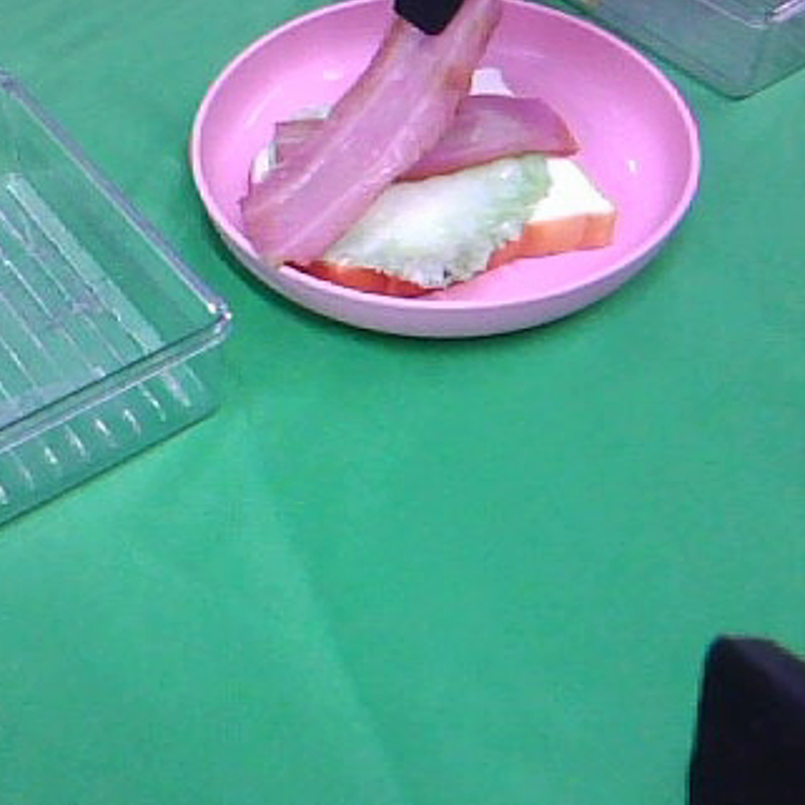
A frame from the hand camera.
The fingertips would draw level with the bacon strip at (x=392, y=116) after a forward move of 0.379 m.
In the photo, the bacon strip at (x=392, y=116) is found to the right of the gripper.
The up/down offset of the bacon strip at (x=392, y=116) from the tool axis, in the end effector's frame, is 0.008 m up.
